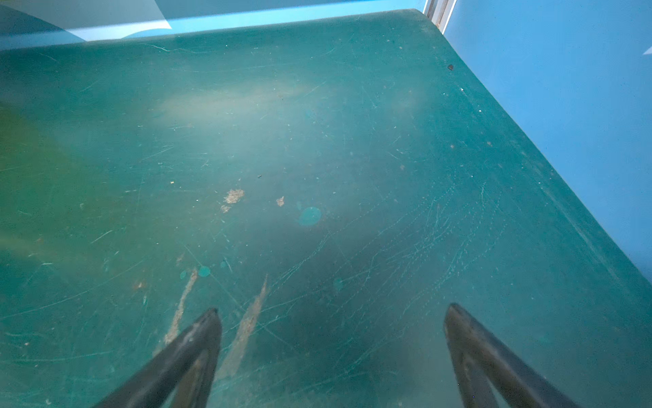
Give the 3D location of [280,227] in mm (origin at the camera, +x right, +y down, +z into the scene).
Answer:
(-40, 32, 189)

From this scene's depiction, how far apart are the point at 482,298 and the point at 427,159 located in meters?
0.12

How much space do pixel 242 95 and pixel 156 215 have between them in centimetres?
15.2

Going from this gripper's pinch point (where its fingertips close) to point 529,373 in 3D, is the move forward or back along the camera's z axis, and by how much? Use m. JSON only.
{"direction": "back", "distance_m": 0.033}

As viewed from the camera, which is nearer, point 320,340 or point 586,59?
point 320,340

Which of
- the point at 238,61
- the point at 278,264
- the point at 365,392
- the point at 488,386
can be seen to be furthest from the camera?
the point at 238,61

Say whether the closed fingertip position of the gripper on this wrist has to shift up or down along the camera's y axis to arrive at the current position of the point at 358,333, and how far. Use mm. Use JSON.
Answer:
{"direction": "down", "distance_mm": 42}

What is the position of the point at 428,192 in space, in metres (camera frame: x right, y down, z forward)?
(0.091, 0.006, 0.209)

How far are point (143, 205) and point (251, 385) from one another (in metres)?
0.16

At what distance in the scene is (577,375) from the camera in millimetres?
144

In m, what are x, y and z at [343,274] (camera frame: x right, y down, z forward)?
(0.011, 0.062, 0.171)

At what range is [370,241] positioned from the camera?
0.18 meters

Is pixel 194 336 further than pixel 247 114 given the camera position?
No

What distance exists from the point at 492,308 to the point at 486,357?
11.8 centimetres

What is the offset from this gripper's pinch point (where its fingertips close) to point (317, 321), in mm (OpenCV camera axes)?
(-6, 36, 61)

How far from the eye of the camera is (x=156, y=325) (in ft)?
0.50

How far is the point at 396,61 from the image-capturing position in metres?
0.31

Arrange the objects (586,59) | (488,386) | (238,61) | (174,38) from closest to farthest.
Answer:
(488,386), (586,59), (238,61), (174,38)

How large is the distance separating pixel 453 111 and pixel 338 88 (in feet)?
0.45

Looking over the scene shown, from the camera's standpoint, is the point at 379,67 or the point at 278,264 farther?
the point at 379,67

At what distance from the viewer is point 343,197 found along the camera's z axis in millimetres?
205

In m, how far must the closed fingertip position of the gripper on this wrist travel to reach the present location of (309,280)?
0.08

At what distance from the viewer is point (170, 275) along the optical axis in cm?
16.9

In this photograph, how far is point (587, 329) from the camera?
15.7 centimetres

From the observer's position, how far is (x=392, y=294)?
6.50 inches

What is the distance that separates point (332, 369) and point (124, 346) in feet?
0.44

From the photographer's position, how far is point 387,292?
0.545 feet
